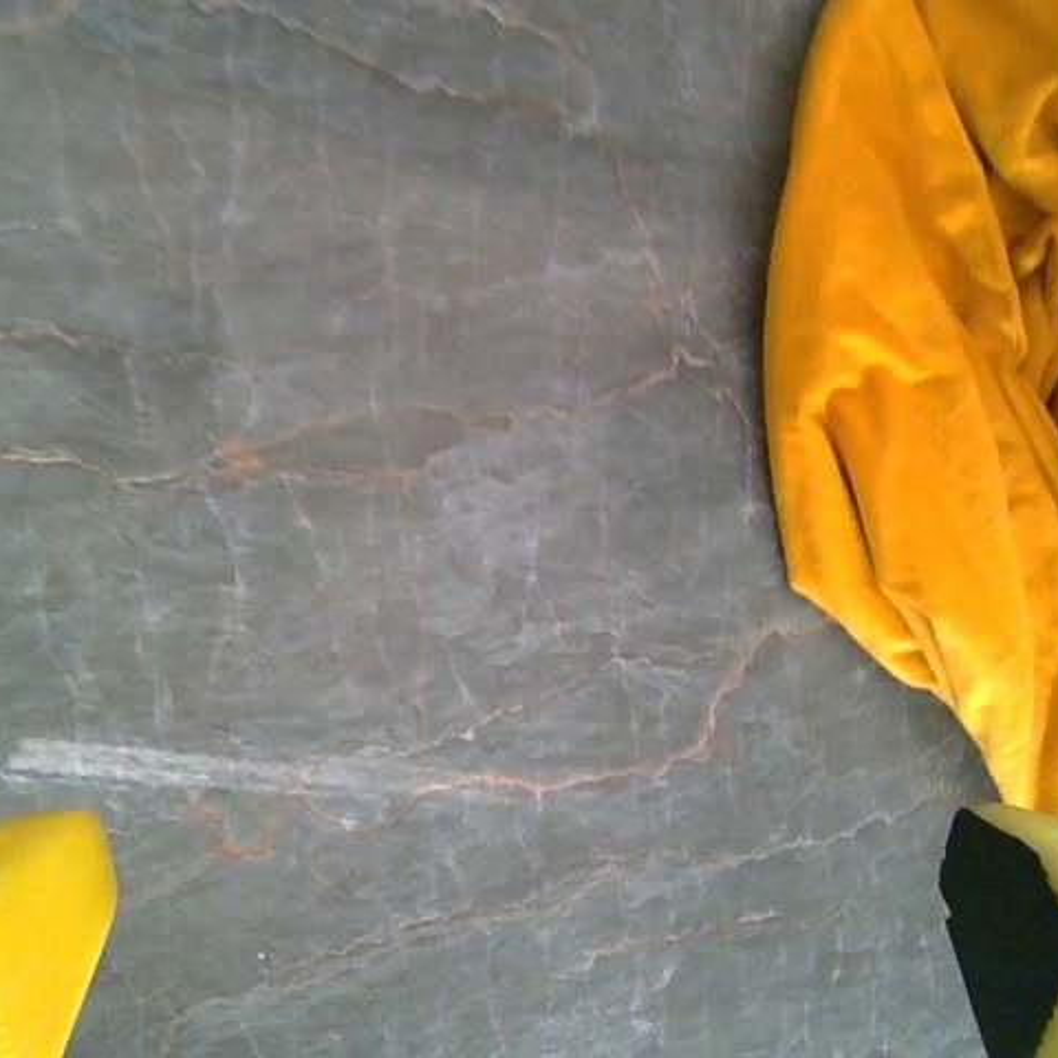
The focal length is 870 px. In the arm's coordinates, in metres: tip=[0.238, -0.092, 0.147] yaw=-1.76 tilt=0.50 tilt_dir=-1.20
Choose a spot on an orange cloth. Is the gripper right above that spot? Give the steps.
Orange cloth: at (995, 373)
Where the gripper would land: (295, 579)
Error right in the image ≈ 0.205 m
Error up in the image ≈ 0.047 m
Image right, in the arm's axes = (cos(yaw), sin(yaw)) = (cos(-1.76), sin(-1.76)) = (-0.188, -0.982)
Image up, in the arm's axes = (-sin(yaw), cos(yaw)) = (0.982, -0.188)
Move = error right · image right + error up · image up = 0.205 · (-0.188, -0.982) + 0.047 · (0.982, -0.188) = (0.008, -0.210) m
New position = tip + move = (0.238, -0.092) + (0.008, -0.210) = (0.246, -0.302) m
Length of the move = √(0.008² + (-0.210)²) = 0.210 m
Lined up (within 0.02 m)? 0.210 ≥ 0.02, so no
